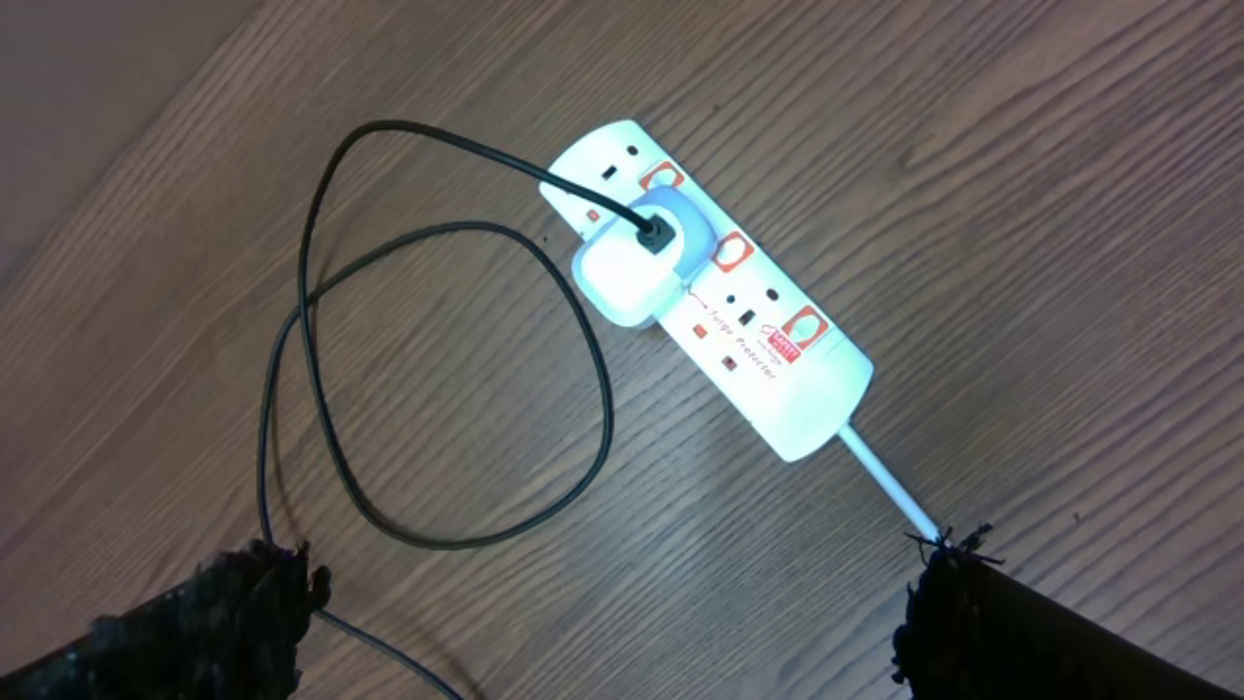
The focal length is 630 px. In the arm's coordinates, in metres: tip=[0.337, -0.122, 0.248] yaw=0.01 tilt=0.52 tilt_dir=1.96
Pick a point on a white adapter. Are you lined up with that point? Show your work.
White adapter: at (689, 279)
Spot straight below the gripper: (716, 434)
Gap right in the image ≈ -0.010 m
Gap up in the image ≈ 0.080 m
Image right, in the arm's axes = (cos(yaw), sin(yaw)) = (cos(0.01), sin(0.01)) = (1.000, 0.010)
Image up, in the arm's axes = (-sin(yaw), cos(yaw)) = (-0.010, 1.000)
Move = gap right * image right + gap up * image up = -0.010 * (1.000, 0.010) + 0.080 * (-0.010, 1.000) = (-0.011, 0.080) m
Goal = tip + move = (0.337, -0.122) + (-0.011, 0.080) = (0.326, -0.042) m
Distance to move = sqrt((-0.011)^2 + 0.080^2) = 0.081 m
Lined up (within 0.02 m)? 0.081 >= 0.02, so no
